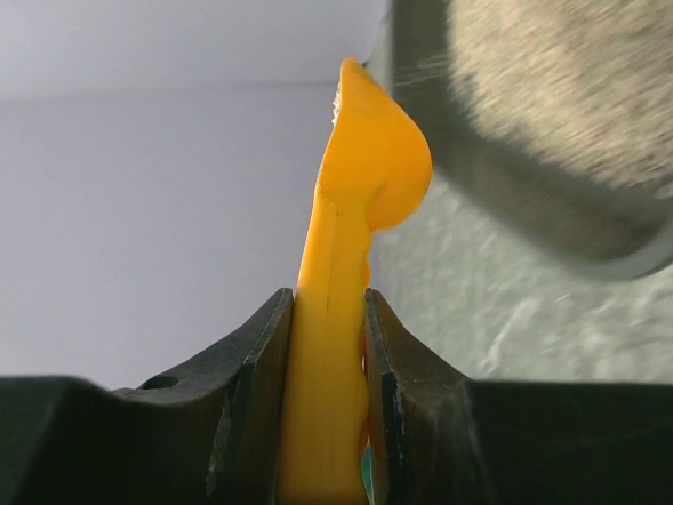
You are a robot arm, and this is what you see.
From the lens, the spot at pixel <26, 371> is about 752 millimetres away.
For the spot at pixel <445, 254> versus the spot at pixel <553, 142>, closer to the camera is the spot at pixel <553, 142>.
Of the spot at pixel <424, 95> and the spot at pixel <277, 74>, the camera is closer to the spot at pixel <424, 95>.
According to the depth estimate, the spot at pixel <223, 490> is 68 millimetres from the camera.
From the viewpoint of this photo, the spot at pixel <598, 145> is 248 millimetres away.
